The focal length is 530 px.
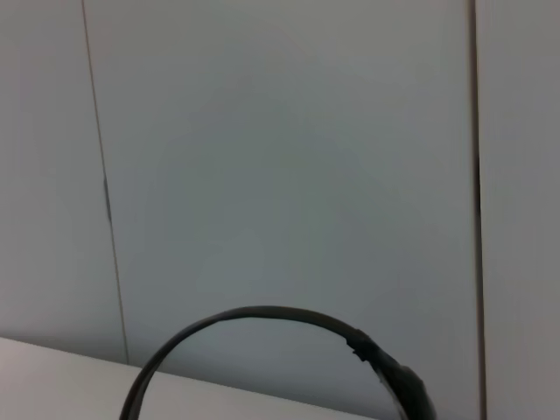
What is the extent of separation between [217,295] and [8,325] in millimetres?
346

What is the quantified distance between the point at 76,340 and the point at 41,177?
0.654 feet

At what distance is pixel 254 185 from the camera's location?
479 millimetres

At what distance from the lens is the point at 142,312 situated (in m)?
0.58

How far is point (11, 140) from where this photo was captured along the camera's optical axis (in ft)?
2.08

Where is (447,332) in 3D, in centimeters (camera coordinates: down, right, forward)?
(9.3, 12.4, 40.9)

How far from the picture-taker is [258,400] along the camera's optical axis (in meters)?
0.48

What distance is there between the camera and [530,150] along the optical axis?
0.36m

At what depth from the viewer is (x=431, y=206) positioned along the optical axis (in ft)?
1.30

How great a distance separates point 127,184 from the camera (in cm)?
56.3

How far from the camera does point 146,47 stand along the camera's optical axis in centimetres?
51.6

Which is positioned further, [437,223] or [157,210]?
[157,210]

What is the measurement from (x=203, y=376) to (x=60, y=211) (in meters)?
0.25

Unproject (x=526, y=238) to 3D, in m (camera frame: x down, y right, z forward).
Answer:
(0.019, 0.165, 0.367)

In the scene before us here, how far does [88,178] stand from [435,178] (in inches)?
15.02

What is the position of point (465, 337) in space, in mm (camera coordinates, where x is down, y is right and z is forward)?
(95, 135, 403)

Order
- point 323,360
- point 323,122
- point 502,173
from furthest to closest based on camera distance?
point 323,360 → point 323,122 → point 502,173

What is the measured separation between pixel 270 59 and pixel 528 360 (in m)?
0.31

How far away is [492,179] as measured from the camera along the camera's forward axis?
37.2 cm

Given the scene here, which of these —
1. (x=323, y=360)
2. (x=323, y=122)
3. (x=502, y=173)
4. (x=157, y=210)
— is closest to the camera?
(x=502, y=173)

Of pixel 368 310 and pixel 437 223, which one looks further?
pixel 368 310

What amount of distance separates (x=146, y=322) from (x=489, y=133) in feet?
1.33

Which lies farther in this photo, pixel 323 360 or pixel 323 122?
pixel 323 360
